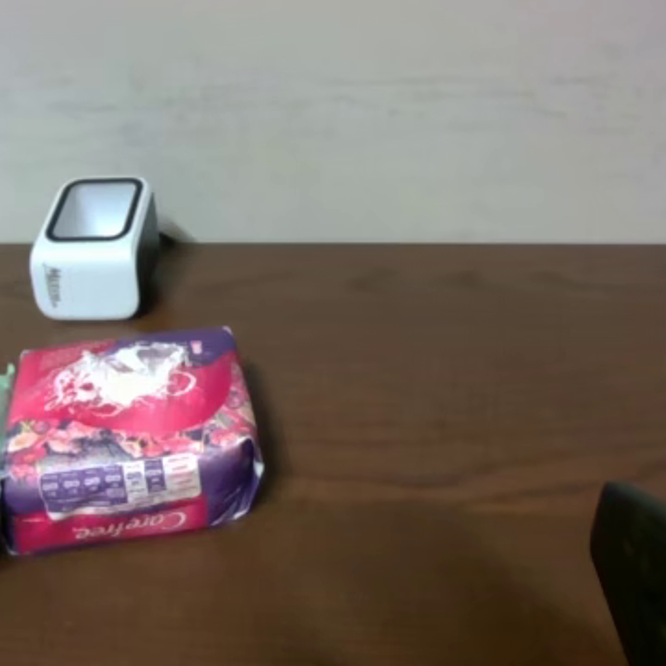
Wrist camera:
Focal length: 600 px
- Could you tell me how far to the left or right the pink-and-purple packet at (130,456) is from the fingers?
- left by 0.069 m
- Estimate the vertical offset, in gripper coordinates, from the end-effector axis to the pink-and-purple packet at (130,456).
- down by 0.099 m
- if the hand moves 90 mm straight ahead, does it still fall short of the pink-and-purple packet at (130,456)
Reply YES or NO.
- YES
